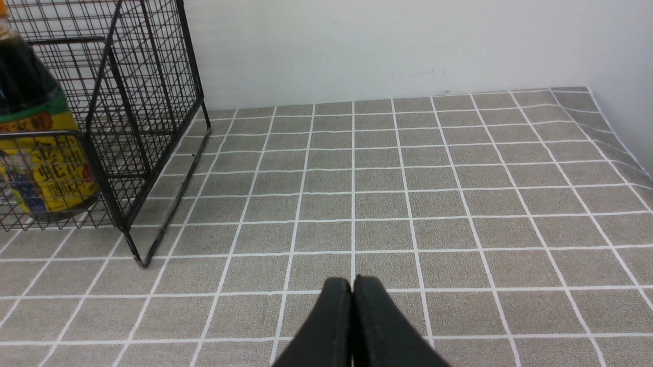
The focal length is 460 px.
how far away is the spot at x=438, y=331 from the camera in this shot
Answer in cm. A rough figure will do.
29 centimeters.

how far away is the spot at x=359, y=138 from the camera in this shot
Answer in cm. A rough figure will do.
49 centimeters.

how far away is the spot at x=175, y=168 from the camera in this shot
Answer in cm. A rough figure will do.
47 centimeters.

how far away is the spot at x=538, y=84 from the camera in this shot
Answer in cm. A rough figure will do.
55 centimeters.

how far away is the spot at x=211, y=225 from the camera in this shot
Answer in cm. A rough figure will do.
39 centimeters.

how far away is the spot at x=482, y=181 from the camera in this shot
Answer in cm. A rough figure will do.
41 centimeters.

